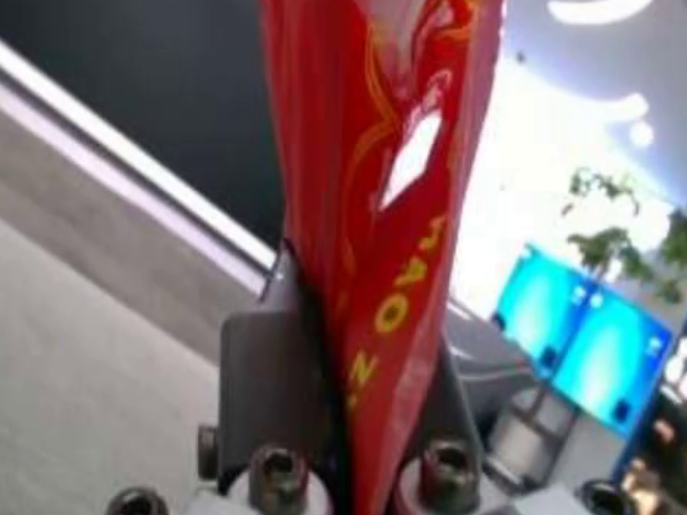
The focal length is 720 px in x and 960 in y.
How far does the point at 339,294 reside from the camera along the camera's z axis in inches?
4.61

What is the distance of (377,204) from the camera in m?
0.12

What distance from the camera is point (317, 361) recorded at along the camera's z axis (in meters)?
0.12

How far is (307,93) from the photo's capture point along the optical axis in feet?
0.39

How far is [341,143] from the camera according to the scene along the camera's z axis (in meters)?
0.12

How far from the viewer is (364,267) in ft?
0.38

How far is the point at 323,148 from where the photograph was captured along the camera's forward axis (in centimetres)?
11.8

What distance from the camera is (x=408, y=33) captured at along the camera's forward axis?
0.12 m

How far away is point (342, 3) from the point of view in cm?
11.3
